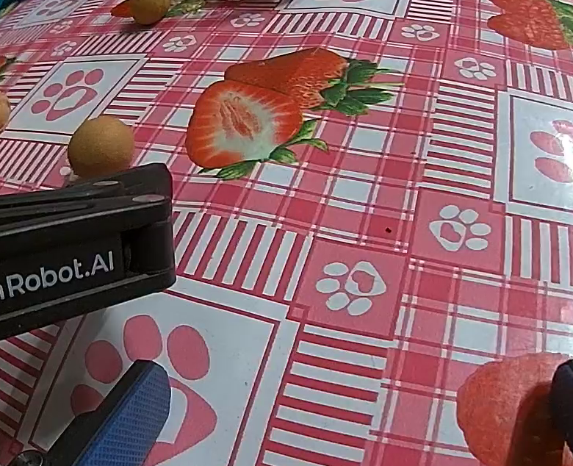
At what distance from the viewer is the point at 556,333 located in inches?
4.32

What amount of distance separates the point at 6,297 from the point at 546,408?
0.13 metres

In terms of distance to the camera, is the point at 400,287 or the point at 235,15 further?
the point at 235,15

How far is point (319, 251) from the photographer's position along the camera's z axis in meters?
0.14

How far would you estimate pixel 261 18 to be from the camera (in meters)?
0.24

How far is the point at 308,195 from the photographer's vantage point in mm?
152

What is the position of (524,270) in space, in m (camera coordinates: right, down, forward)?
(0.072, 0.012, 0.124)

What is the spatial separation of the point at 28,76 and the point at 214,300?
0.22 meters

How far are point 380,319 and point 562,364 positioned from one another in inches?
2.02

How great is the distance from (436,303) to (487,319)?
1.5cm

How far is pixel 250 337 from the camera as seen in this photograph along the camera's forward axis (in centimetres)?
12.4

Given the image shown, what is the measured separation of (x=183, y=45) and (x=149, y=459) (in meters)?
0.20

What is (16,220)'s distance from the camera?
85 mm

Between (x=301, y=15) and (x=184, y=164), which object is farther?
(x=301, y=15)

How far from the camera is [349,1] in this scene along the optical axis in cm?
23.9

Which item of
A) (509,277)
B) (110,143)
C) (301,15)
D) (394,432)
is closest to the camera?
(394,432)

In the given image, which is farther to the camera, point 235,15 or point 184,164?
point 235,15

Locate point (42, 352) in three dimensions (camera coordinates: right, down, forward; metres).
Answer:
(-0.081, 0.038, 0.130)

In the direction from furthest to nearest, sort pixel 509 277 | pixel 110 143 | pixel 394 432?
pixel 110 143, pixel 509 277, pixel 394 432

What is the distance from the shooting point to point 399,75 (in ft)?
0.61

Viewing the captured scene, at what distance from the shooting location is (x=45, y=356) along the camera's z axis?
0.13 m

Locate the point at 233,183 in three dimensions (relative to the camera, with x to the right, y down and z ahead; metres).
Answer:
(-0.019, -0.017, 0.160)

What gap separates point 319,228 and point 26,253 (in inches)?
3.50
